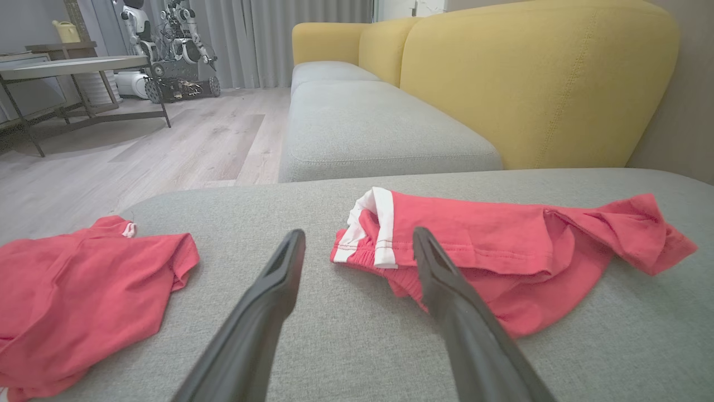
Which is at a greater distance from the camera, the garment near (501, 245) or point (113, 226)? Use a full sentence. Of the two, the garment near (501, 245) and point (113, 226), the farther is point (113, 226).
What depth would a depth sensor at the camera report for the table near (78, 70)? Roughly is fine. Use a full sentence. The table near (78, 70) appears at a camera distance of 139 centimetres.
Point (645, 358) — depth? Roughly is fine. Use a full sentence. The camera sees point (645, 358) at a depth of 19 centimetres.
